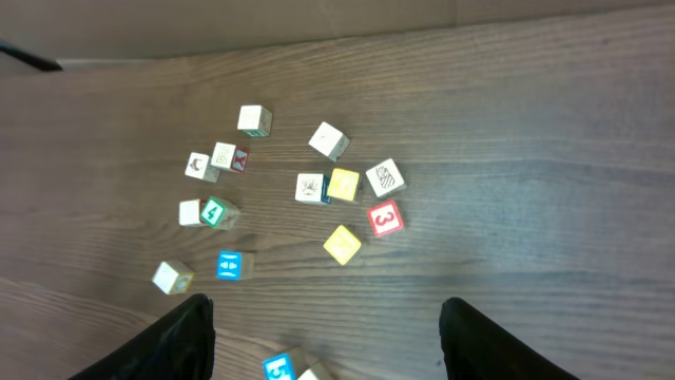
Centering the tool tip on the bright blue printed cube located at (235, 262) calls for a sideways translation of 11.4 cm to the left.
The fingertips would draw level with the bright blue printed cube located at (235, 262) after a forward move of 24.6 cm.
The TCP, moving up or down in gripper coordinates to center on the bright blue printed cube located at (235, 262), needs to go 16.6 cm down.
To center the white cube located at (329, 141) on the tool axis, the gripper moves 0.7 cm to the left and 3.9 cm down.
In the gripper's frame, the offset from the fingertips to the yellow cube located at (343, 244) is 0.7 cm to the right, 12.5 cm down and 22.2 cm forward.
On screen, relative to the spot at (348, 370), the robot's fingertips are higher.
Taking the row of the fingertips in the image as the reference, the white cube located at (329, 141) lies above it.
